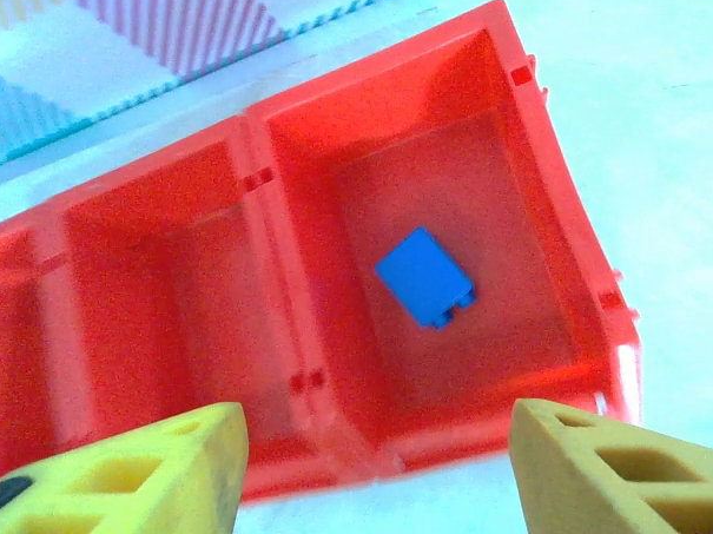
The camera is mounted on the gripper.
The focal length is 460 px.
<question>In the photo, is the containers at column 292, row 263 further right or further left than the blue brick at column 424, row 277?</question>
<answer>Left</answer>
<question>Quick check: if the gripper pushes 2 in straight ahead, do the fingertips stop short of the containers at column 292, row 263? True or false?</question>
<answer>True</answer>
